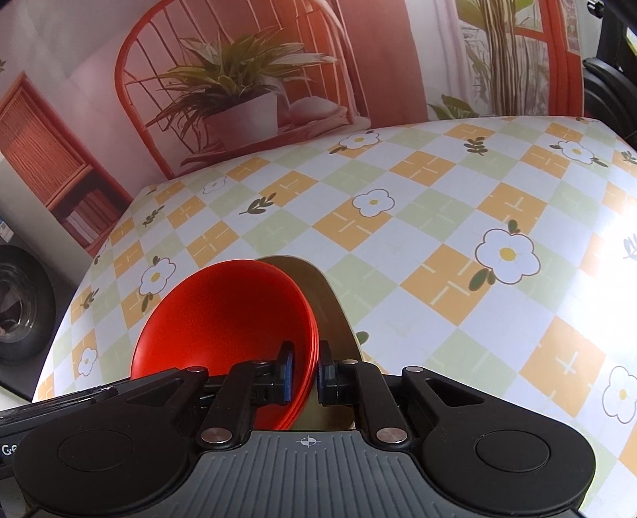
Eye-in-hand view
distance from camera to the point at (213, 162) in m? 0.55 metres
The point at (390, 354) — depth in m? 0.19 metres
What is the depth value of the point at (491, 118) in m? 0.33 metres
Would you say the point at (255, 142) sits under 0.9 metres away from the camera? yep
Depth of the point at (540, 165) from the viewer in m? 0.24 metres
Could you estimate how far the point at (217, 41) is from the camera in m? 0.35 metres
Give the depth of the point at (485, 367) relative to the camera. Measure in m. 0.16 metres
